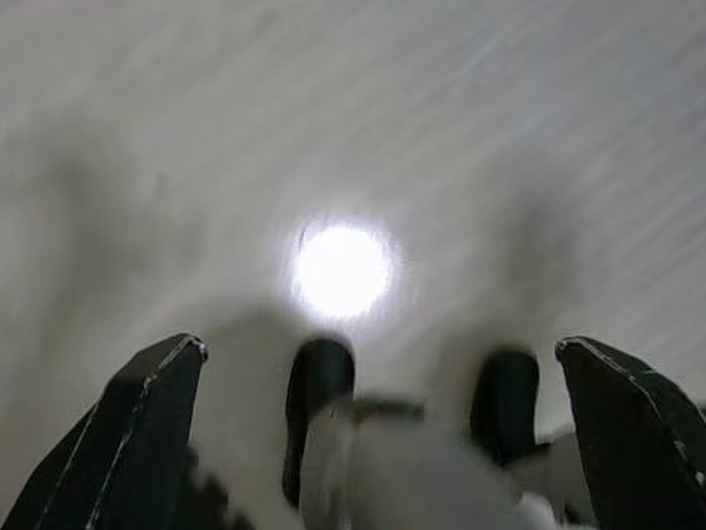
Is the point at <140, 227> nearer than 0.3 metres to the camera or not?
no
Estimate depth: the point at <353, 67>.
64.4 centimetres
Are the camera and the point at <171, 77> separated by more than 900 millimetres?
no
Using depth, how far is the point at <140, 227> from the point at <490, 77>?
40.9 centimetres
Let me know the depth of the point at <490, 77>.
67.4 centimetres
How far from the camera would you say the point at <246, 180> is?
62.3 centimetres
